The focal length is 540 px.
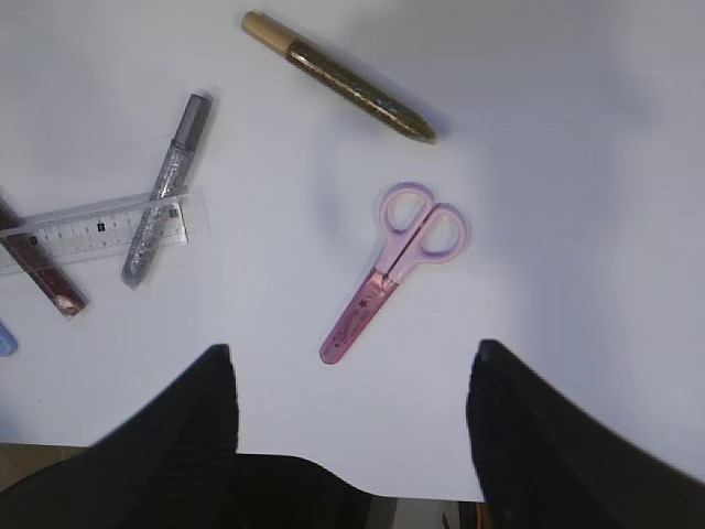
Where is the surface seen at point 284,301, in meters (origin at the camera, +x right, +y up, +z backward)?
(-0.045, -0.036, -0.343)

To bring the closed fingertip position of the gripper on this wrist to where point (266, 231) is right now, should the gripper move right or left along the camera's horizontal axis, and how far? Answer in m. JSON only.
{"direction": "left", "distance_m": 0.055}

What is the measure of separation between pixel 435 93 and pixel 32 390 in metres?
0.345

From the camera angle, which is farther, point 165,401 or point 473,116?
point 473,116

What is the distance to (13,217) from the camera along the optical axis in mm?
368

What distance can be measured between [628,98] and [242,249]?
237mm

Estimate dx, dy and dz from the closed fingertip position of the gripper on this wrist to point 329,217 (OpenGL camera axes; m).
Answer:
(-0.014, 0.042, -0.208)

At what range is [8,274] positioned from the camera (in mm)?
377

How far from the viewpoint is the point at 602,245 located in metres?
0.303

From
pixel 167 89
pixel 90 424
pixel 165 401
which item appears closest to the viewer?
pixel 165 401

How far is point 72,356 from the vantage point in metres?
0.379

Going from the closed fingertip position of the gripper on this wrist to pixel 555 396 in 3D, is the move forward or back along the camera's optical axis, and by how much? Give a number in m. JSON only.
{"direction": "back", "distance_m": 0.028}

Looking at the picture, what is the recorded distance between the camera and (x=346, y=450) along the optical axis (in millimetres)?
350

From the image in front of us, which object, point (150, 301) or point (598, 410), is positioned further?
point (150, 301)

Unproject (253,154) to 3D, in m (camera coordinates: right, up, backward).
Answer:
(-0.062, 0.055, -0.333)

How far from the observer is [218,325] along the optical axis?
35.4 centimetres

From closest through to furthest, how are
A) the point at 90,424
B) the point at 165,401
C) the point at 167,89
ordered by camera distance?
the point at 165,401 < the point at 167,89 < the point at 90,424

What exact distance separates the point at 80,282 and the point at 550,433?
0.358m

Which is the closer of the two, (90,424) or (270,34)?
(270,34)

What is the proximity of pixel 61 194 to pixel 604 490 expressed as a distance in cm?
37.6

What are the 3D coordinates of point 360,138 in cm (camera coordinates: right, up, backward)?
(0.3, 6.3, -31.9)

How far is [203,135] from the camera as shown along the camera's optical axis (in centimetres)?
33.7

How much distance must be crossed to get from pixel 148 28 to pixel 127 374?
227 millimetres

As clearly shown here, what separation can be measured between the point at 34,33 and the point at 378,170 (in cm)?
23.8

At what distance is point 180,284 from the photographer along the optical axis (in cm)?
35.5

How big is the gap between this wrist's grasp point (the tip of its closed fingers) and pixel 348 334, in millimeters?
212

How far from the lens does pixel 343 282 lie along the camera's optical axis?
1.096ft
